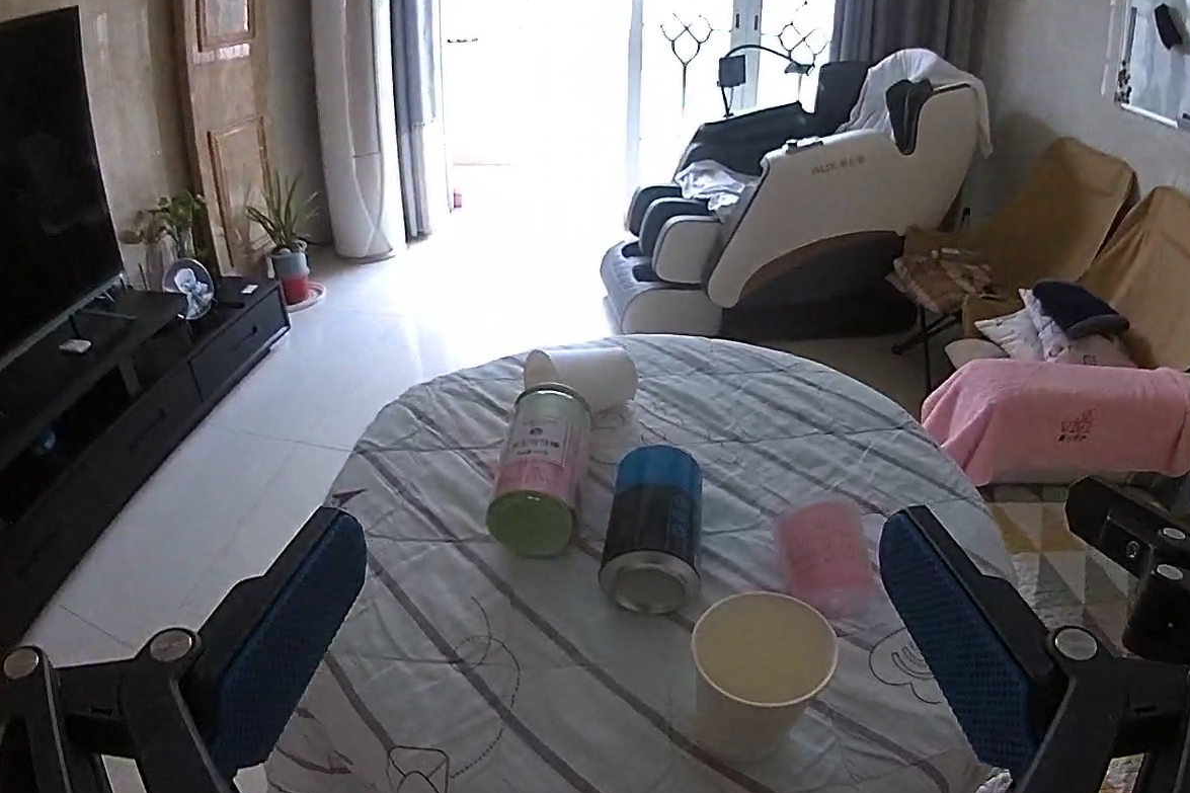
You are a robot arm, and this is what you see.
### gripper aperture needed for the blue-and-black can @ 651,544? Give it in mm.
I'd estimate 60 mm.

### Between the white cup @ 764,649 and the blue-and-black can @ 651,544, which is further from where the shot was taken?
The blue-and-black can is farther.

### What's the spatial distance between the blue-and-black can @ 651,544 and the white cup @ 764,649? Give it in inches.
Close to 4.5 in.

